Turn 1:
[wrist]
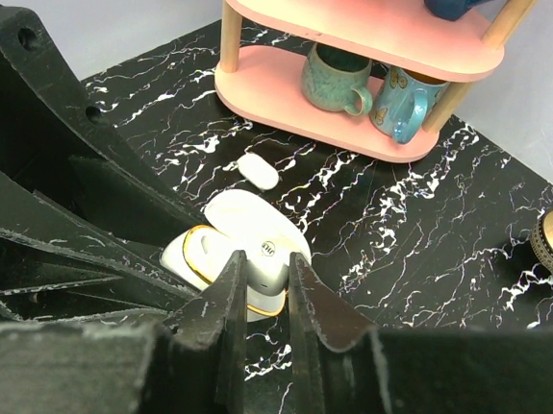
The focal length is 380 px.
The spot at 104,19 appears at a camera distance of 0.624m.
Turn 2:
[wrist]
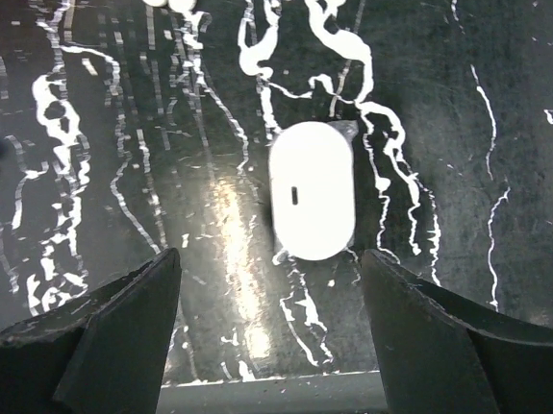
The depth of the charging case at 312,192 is 0.180m.
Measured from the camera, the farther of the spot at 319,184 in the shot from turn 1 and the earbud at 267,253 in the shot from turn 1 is the spot at 319,184 in the shot from turn 1.
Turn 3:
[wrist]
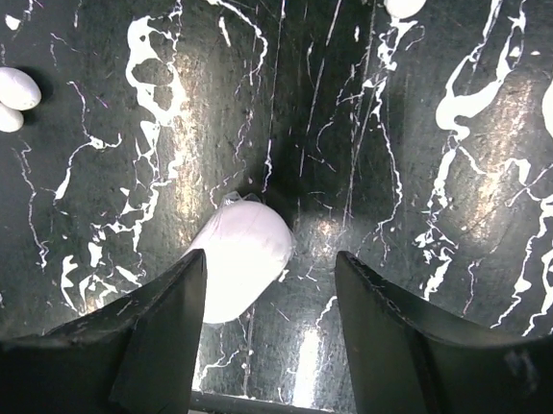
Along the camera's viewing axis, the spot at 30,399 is 0.047m out.
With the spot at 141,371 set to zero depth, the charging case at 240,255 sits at 0.084m.
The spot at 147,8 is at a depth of 0.150m.
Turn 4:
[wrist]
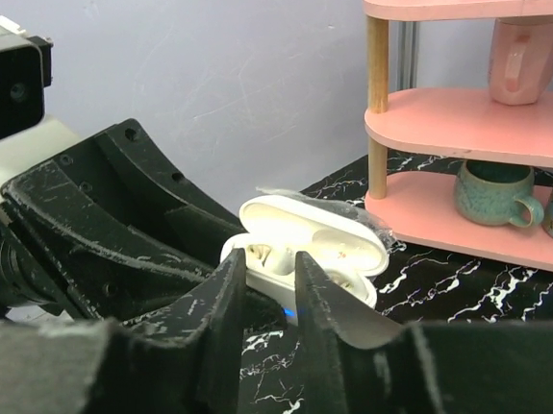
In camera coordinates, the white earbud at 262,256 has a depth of 0.153m.
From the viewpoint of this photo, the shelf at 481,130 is 0.494m away.
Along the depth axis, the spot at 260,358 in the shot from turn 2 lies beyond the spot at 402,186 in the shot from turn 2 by 0.029m.
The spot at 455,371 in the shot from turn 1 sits 0.031m from the camera.
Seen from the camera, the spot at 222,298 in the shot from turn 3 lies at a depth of 0.168m.
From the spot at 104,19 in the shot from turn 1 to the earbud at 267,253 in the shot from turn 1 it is 0.643m.
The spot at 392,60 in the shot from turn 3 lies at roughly 0.148m from the camera.
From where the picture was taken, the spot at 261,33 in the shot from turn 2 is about 0.194m away.
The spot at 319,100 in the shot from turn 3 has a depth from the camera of 0.156m.
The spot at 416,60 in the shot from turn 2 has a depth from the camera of 0.181m.
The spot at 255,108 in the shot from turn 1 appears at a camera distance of 0.609m.
